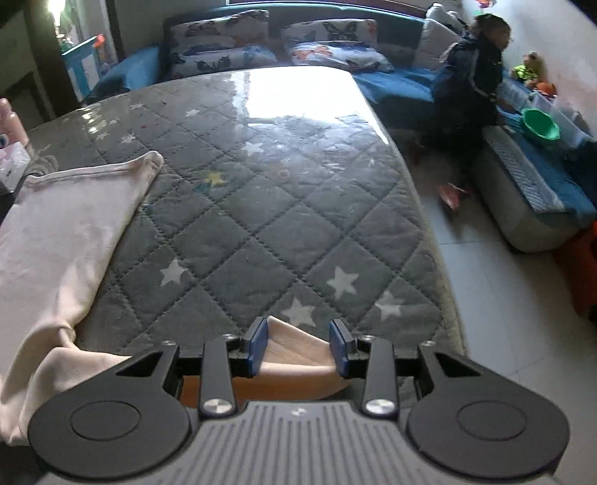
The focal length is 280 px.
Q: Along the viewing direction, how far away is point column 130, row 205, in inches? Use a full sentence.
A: Looking through the camera, point column 130, row 205 is about 9.3in away.
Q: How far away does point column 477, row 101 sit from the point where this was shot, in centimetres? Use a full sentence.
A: Relative to the camera, point column 477, row 101 sits at a depth of 97.1cm.
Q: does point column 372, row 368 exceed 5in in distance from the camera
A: No.
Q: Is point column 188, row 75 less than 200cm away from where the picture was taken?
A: Yes.
